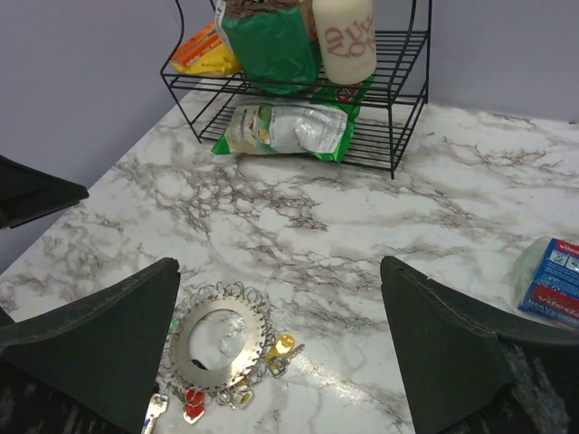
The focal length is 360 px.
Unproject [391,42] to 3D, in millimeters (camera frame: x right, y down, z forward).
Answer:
(169, -300, 598)

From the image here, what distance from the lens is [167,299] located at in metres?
0.137

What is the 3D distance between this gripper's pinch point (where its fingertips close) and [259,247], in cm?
42.0

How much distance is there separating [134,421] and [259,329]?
384 mm

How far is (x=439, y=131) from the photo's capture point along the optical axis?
24.21 inches

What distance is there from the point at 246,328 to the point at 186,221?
9.70 inches

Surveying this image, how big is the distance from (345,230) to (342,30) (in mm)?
276

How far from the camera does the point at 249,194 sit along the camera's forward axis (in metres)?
0.641

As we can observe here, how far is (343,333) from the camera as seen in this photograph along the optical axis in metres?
0.452

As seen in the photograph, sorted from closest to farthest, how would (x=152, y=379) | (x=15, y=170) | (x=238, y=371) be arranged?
(x=152, y=379)
(x=15, y=170)
(x=238, y=371)

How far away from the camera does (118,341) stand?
0.098 meters

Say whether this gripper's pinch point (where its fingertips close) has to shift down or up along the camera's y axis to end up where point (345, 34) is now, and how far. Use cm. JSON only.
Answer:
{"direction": "up", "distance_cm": 26.0}

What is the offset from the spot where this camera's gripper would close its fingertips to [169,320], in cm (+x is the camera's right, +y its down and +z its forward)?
(-4.2, 2.0, -1.0)

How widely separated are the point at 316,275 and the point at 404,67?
0.382m

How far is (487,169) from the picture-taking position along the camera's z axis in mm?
543

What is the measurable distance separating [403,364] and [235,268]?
1.484ft

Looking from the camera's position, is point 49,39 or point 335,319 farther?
point 49,39

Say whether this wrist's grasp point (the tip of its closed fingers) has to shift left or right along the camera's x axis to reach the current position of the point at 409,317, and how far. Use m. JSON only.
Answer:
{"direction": "right", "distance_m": 0.044}

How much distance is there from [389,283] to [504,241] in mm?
413

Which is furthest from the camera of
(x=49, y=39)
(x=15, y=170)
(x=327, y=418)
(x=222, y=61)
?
(x=49, y=39)

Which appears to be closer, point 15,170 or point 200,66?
point 15,170

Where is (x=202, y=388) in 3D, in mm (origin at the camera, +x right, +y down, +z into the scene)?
(-114, 215, 448)

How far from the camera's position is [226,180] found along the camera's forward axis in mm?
680

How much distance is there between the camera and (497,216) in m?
0.492

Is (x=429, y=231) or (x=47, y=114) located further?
(x=47, y=114)

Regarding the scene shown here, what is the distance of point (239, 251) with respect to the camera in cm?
57.0

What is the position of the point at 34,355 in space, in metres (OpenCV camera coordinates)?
(-0.049, 0.026, 0.067)
